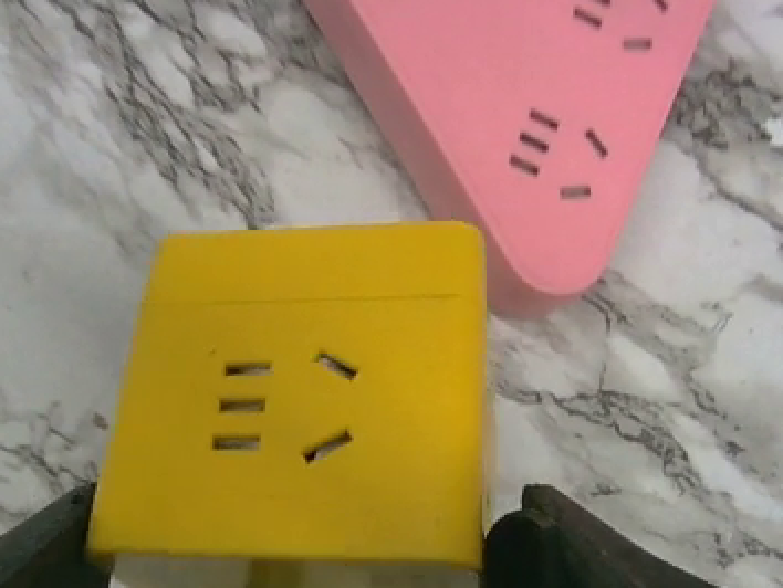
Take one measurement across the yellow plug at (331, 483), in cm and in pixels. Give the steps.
Physical span ~ 5.8 cm
Edge pixels: (98, 483), (487, 483)
Span in pixels = 487 - 98 = 389 px
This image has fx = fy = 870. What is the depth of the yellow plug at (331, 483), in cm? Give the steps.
Depth = focal length * physical span / span in pixels = 870 * 5.8 / 389 = 13.0 cm
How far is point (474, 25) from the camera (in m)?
0.212
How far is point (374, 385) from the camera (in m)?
0.131
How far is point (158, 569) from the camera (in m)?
0.132
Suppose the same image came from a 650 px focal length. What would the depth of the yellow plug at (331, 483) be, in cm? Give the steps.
Depth = focal length * physical span / span in pixels = 650 * 5.8 / 389 = 9.7 cm
